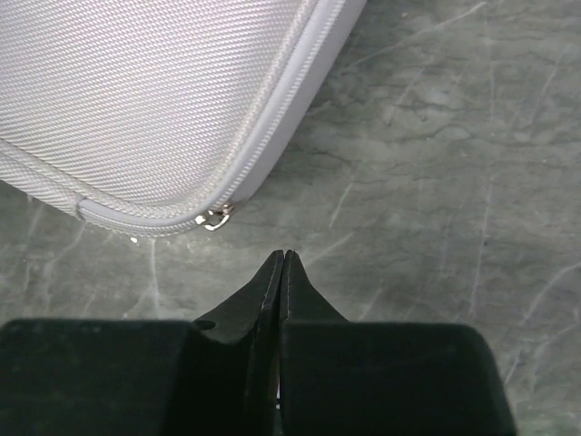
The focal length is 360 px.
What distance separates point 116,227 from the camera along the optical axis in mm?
131

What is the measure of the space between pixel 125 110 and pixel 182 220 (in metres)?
0.043

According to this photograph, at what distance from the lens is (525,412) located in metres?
0.234

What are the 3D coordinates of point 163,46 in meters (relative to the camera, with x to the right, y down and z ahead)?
(-0.046, -0.058, 0.121)

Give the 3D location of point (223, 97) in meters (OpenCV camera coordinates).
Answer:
(-0.026, -0.041, 0.124)

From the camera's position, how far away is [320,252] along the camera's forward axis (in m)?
0.224

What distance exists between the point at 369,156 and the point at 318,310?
14.9 centimetres

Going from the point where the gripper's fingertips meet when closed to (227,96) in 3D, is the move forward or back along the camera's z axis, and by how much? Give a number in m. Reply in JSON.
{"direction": "back", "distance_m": 0.026}

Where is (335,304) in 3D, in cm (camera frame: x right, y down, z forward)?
(2.4, 5.6, 22.8)

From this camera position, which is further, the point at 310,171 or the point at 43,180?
the point at 310,171

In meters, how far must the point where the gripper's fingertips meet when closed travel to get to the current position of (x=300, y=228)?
0.074

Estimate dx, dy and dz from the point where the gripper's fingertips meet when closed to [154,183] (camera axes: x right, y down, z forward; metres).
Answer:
(-0.046, -0.030, -0.021)

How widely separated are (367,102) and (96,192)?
15.4 cm

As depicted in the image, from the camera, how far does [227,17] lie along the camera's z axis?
11.9cm

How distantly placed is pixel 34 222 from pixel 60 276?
0.038 meters

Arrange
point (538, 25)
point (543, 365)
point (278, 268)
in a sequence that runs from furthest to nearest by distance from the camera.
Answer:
point (543, 365), point (538, 25), point (278, 268)

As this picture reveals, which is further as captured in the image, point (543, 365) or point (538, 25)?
point (543, 365)

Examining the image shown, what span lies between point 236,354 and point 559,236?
9.69 inches

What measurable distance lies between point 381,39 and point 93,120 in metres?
0.163

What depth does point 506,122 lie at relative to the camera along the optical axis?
213 millimetres

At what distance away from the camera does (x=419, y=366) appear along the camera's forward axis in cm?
3.1

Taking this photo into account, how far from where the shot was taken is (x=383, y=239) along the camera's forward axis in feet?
0.729

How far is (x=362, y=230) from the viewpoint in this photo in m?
0.222

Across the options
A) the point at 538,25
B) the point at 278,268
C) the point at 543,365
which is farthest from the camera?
the point at 543,365

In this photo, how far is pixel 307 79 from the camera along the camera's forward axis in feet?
0.410

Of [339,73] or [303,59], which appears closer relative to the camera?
[303,59]

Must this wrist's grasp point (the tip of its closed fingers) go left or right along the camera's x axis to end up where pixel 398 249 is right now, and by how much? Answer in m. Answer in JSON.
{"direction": "right", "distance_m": 0.068}
